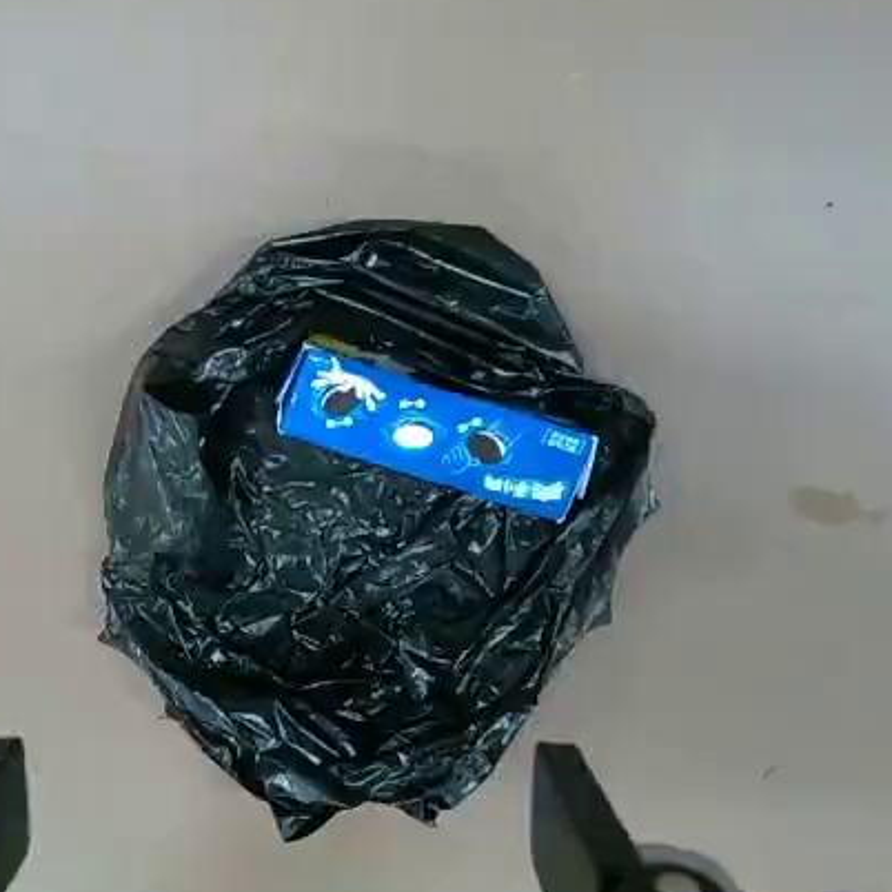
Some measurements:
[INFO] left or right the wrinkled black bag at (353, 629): Right.
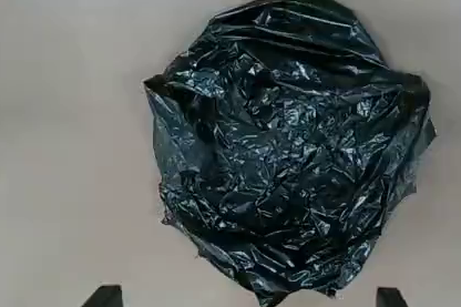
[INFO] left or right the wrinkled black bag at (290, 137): Right.
